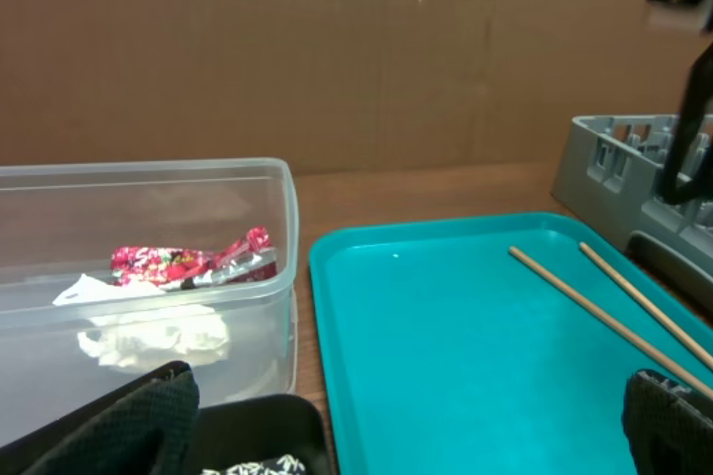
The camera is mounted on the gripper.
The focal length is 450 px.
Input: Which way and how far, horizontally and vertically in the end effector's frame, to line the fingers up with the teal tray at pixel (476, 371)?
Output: right by 0.046 metres, then down by 0.161 metres
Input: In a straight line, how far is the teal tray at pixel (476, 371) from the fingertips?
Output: 0.240 metres
